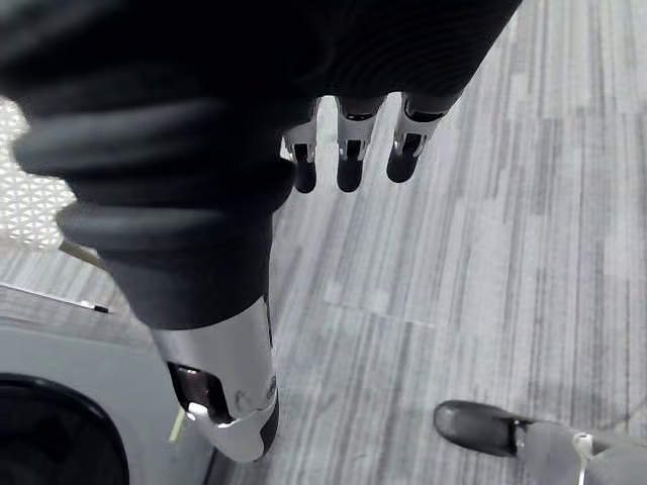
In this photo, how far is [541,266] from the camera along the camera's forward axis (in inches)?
20.97

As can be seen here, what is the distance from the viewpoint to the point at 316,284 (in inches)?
27.03

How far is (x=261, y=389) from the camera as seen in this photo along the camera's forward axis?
0.06 meters

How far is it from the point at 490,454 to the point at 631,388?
220 millimetres

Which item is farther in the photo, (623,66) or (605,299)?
(623,66)

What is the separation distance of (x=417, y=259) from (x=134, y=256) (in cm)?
62.2

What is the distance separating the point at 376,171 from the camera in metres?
0.75

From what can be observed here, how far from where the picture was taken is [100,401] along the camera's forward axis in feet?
1.34

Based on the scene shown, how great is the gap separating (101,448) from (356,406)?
0.39 metres

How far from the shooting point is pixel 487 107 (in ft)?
2.29

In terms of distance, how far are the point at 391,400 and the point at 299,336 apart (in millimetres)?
219

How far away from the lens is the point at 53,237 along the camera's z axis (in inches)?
14.89

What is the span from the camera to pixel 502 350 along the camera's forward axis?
506 mm

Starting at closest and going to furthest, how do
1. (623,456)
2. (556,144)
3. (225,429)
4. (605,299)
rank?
1. (225,429)
2. (623,456)
3. (605,299)
4. (556,144)

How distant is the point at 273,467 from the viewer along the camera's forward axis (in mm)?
566

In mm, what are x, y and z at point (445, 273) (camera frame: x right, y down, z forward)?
(248, 37, 588)

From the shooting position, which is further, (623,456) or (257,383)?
(623,456)

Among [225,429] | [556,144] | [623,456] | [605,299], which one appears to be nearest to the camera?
[225,429]

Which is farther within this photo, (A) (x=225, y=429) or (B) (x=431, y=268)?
(B) (x=431, y=268)

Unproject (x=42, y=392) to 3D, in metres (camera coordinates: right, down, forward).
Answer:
(-0.317, 0.161, 0.350)

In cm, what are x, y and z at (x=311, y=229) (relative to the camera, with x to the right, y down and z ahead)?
(-1.1, -6.0, 75.6)

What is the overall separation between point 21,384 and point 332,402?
0.45 meters

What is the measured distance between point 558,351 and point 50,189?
2.451 feet
